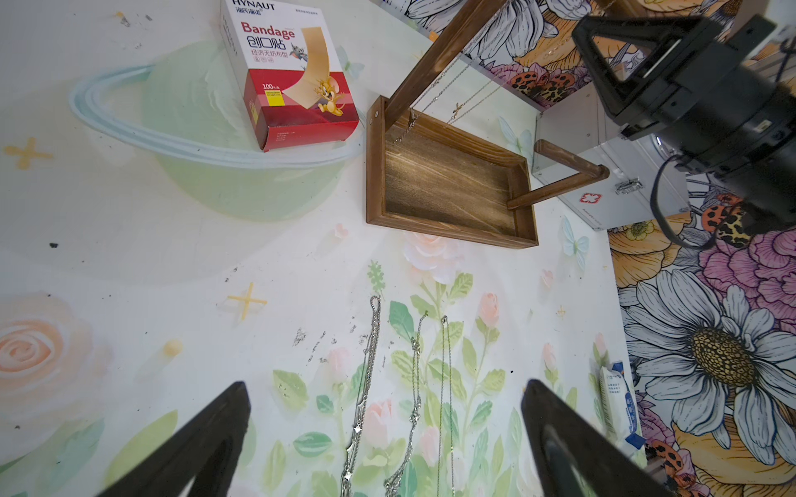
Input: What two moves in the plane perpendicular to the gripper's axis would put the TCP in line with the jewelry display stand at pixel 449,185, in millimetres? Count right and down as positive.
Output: [93, 36]
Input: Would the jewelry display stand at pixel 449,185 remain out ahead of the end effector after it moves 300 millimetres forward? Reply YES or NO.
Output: YES
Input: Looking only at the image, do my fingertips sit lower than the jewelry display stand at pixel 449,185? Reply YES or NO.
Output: YES
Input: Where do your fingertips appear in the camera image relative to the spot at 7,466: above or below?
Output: above
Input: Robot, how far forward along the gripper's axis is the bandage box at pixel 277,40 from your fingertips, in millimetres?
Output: 278
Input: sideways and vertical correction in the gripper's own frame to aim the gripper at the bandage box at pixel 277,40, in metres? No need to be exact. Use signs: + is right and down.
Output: [-0.11, -0.13]
